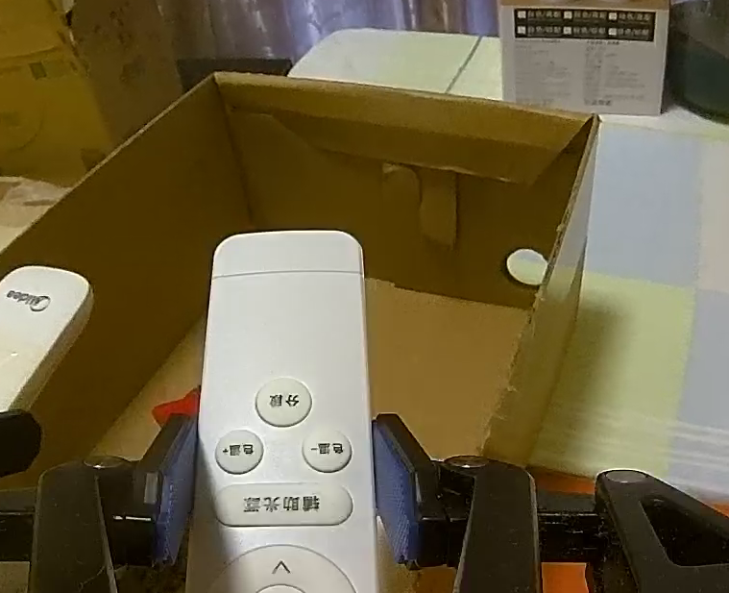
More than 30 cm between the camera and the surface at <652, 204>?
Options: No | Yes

Yes

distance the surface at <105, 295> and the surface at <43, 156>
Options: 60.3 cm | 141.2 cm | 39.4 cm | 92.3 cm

92.3 cm

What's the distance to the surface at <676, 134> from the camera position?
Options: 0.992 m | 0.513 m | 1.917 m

0.513 m

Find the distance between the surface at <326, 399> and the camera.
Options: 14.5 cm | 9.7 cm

14.5 cm

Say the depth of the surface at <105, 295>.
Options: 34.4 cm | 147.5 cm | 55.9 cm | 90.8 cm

34.4 cm

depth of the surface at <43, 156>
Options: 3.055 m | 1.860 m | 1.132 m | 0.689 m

1.132 m

